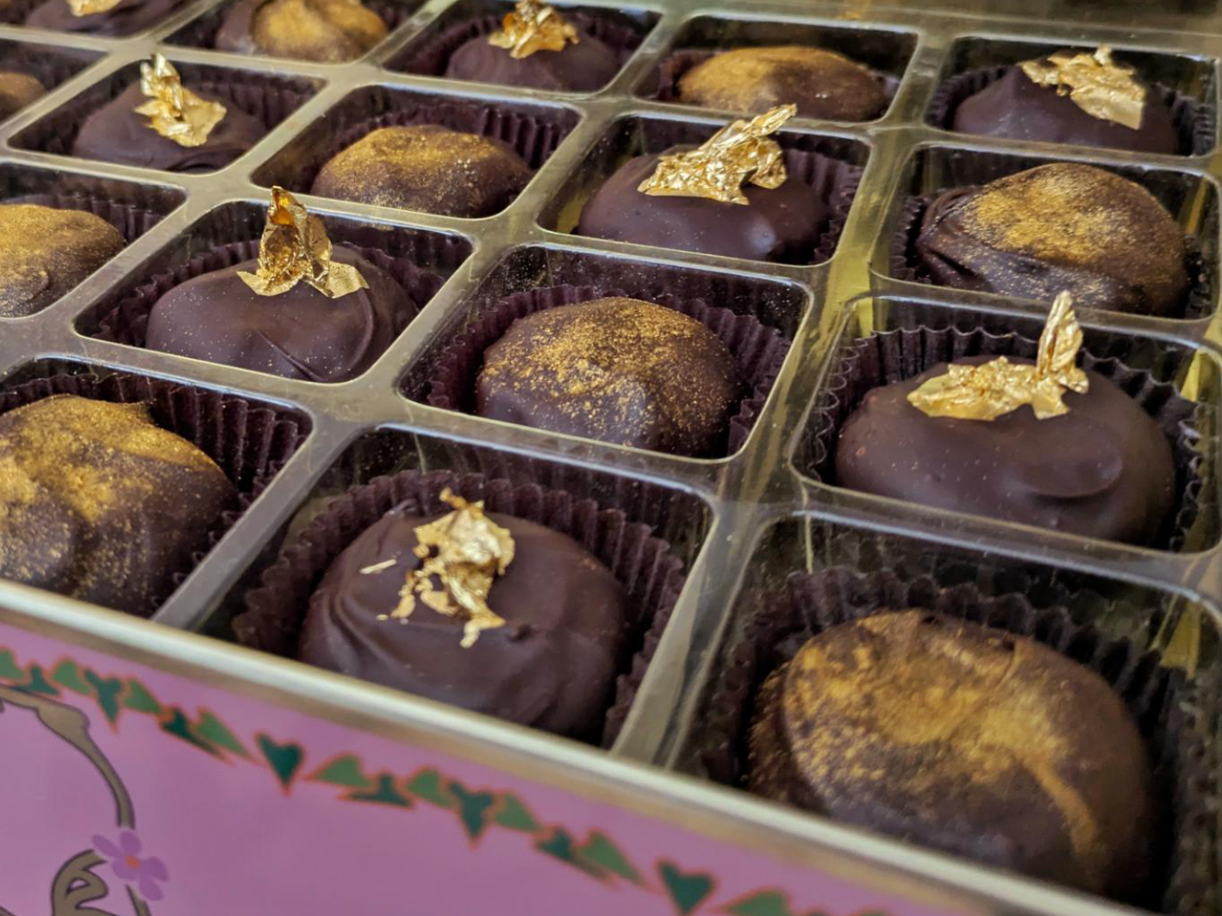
the chocolate truffle at (962,750) camera distance: 14.4 centimetres.
farther one between the spot at pixel (975,227) and the spot at pixel (550,694): The spot at pixel (975,227).
distance camera to the gold leaf flake on truffle at (1012,376): 17.0 centimetres.
measured depth of the spot at pixel (1212,588): 15.0 centimetres.
measured depth of the spot at pixel (197,520): 17.7 centimetres.
